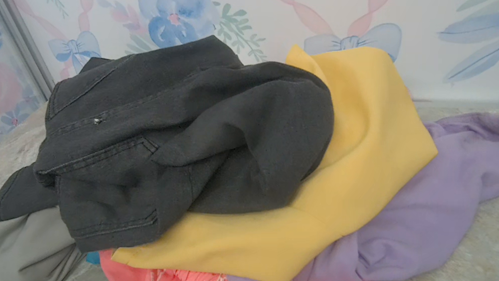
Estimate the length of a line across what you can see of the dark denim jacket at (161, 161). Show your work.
Physical span: about 17.4 cm
Edge pixels: (142, 53), (172, 223)
Span in pixels = sqrt((172 - 142)^2 + (223 - 53)^2) = 173 px
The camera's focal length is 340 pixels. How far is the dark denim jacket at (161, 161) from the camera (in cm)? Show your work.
Distance from the camera = focal length * physical span / span in pixels = 340 * 17.4 / 173 = 34.2 cm
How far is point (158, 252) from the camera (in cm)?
29.5
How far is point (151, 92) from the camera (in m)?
0.359
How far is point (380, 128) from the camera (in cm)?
29.5
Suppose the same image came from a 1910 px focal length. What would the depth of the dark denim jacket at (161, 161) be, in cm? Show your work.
Distance from the camera = focal length * physical span / span in pixels = 1910 * 17.4 / 173 = 192.1 cm
